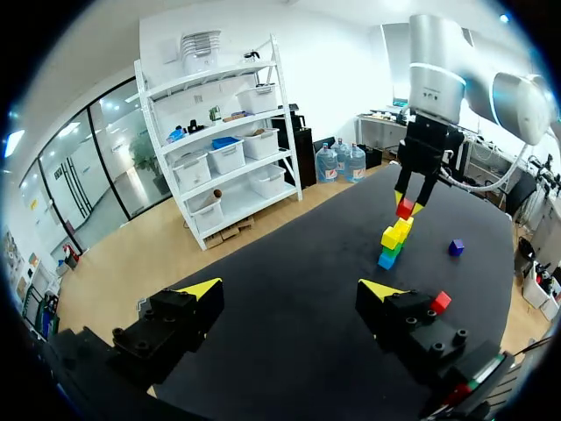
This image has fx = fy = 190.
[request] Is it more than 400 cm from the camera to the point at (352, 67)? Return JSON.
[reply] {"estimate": false}
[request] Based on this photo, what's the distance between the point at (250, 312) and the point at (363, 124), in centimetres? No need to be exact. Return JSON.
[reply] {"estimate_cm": 314}
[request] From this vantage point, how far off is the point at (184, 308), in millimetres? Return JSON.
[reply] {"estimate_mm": 63}
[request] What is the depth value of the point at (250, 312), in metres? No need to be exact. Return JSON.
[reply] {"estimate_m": 0.32}
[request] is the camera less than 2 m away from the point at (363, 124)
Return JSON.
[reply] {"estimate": false}
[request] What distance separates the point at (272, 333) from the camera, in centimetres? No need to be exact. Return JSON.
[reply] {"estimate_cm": 28}
